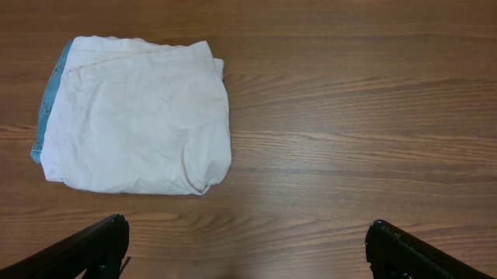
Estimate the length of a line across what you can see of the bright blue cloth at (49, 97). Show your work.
Actual size: about 20.5 cm
Opposite edges: (33, 159), (62, 49)
Apparent size = sqrt((62 - 33)^2 + (159 - 49)^2) = 114 px
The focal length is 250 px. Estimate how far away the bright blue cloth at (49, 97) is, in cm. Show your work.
Distance from the camera = focal length * actual size / apparent size = 250 * 20.5 / 114 = 45.0 cm
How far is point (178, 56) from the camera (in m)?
0.444
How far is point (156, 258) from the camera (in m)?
0.463
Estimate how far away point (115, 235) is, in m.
0.087
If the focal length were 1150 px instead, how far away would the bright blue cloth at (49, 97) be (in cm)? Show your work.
Distance from the camera = focal length * actual size / apparent size = 1150 * 20.5 / 114 = 206.8 cm
